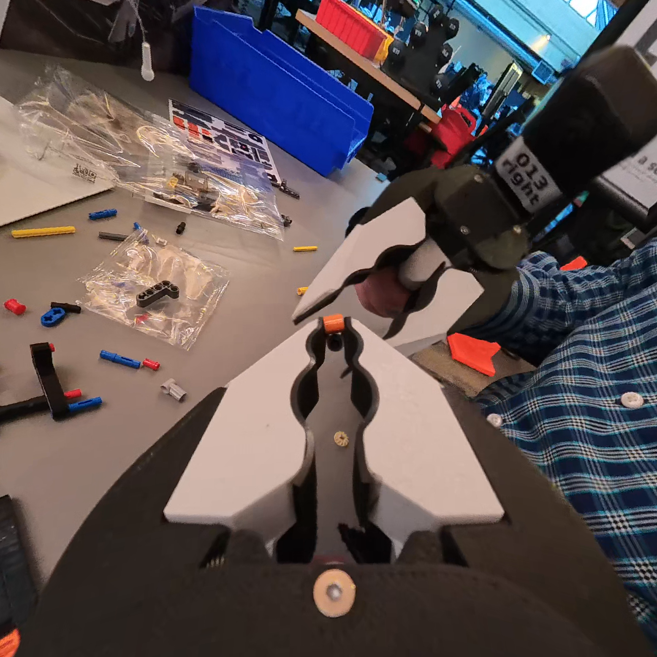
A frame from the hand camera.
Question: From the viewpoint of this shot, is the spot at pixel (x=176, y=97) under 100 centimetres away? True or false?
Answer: true

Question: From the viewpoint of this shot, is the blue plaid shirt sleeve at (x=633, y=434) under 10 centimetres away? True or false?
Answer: false

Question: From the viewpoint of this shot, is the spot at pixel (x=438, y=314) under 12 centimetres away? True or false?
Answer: false

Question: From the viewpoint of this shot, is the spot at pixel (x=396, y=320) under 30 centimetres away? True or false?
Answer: true

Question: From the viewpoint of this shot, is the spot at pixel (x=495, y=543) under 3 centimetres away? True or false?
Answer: false

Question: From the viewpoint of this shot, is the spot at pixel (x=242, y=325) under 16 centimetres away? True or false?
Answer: false

